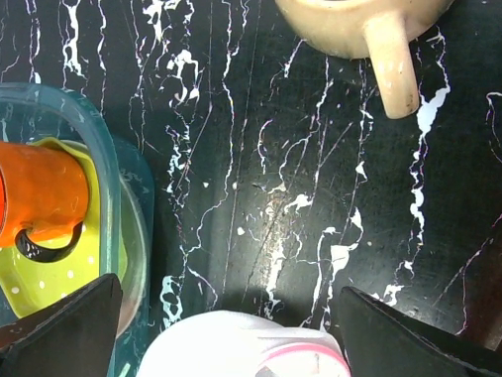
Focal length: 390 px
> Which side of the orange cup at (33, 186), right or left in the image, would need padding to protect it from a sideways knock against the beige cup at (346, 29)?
right
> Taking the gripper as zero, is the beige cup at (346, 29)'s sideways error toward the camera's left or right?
right
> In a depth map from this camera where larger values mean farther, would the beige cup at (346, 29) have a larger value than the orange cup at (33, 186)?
no
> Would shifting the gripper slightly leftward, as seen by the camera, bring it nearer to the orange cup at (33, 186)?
yes
